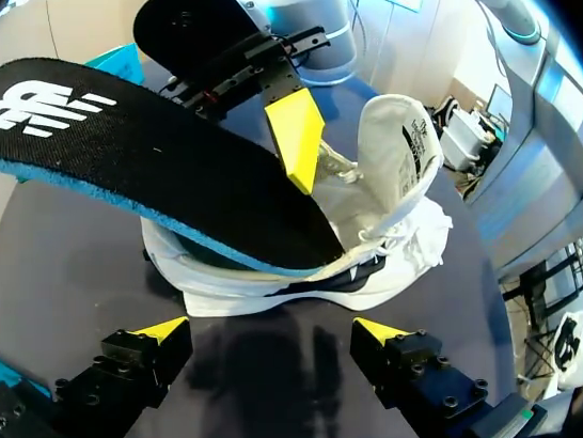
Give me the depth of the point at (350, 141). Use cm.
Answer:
34.7 cm
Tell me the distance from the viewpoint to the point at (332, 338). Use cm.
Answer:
18.2 cm
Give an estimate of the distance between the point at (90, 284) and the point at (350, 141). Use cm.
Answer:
41.7 cm
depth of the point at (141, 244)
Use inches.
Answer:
8.2 in
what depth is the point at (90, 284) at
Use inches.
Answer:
6.6 in
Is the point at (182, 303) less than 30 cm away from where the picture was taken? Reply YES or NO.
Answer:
YES
